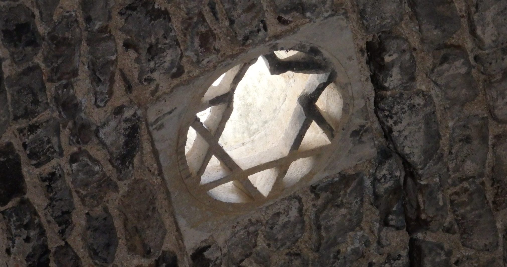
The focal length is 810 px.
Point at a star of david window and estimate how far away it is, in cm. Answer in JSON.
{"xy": [262, 129], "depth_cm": 266.6}
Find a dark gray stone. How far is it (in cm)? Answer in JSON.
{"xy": [389, 189], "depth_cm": 260.0}
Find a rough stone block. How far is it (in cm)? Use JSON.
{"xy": [410, 125], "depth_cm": 248.7}
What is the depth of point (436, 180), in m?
2.596
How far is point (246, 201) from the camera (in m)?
2.445
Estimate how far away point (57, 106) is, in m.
2.113
